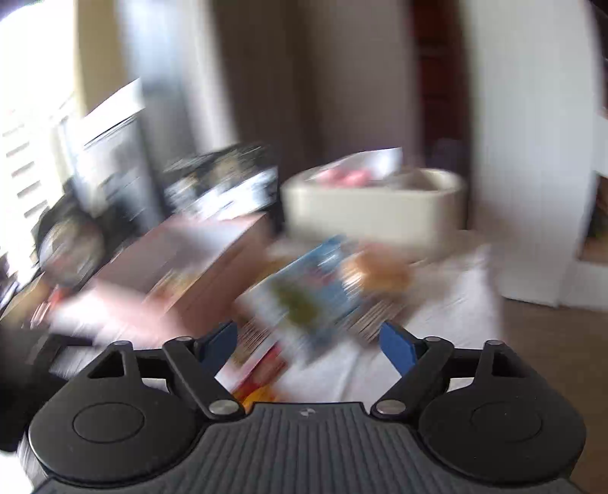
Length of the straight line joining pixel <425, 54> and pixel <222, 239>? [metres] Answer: 1.035
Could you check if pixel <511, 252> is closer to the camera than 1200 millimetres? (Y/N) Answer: Y
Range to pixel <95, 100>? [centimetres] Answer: 92.5
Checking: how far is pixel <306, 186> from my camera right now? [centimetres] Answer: 36.9
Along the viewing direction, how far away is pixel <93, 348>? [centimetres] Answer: 27.8
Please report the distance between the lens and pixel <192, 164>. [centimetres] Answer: 47.1
